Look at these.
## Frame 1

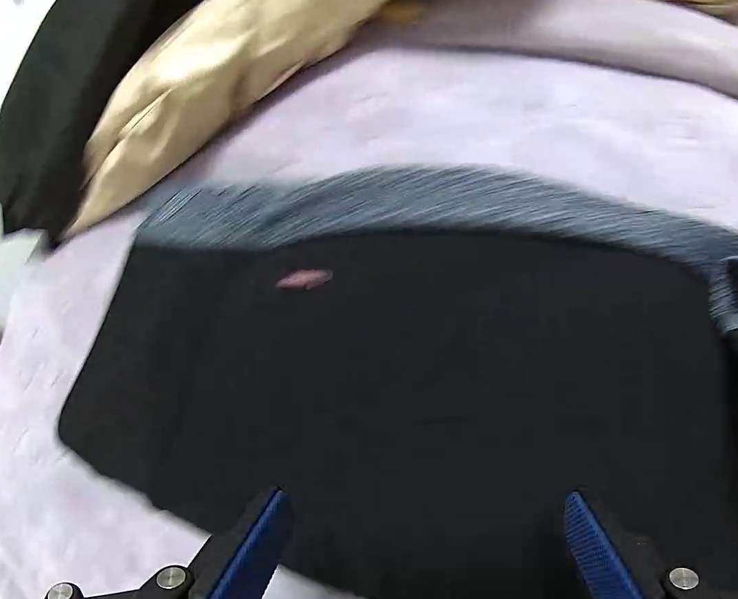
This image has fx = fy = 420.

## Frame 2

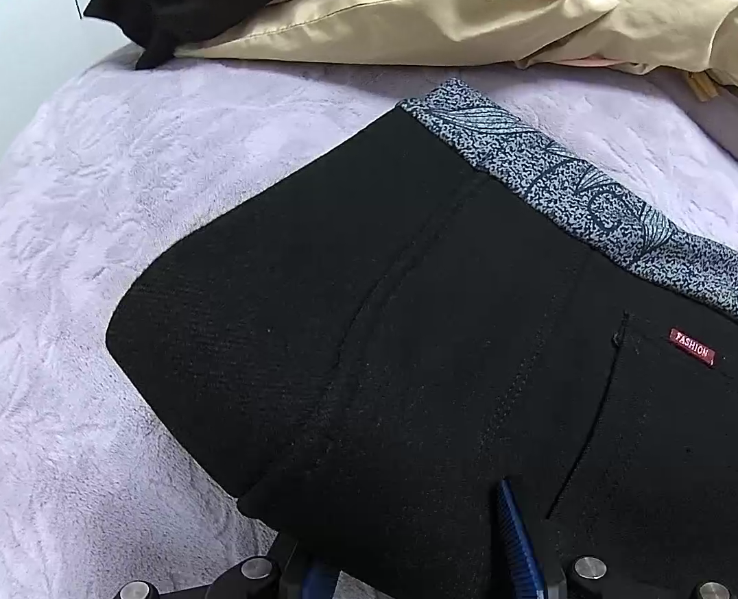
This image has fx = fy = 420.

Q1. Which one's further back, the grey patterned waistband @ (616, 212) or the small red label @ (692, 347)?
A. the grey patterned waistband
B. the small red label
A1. A

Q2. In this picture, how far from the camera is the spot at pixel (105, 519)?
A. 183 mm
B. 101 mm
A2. B

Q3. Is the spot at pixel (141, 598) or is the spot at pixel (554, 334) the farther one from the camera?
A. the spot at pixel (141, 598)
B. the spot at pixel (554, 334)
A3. B

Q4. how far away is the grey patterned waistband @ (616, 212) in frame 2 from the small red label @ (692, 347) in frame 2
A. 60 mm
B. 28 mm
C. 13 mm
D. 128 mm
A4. A

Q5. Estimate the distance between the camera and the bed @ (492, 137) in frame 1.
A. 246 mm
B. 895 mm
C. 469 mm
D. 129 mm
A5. A

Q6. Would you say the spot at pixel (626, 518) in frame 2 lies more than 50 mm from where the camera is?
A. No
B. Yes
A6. B

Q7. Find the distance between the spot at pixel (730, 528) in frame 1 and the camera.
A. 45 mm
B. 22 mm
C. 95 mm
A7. C

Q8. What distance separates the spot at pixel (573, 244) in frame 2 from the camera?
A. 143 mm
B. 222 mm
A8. A

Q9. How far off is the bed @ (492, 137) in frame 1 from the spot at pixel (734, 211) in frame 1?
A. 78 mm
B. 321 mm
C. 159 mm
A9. C

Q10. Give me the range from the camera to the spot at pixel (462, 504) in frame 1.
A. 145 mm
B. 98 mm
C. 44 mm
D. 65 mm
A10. A

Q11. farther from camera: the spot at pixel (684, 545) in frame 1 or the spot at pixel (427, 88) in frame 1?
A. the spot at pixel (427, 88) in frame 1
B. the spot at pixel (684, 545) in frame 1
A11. A

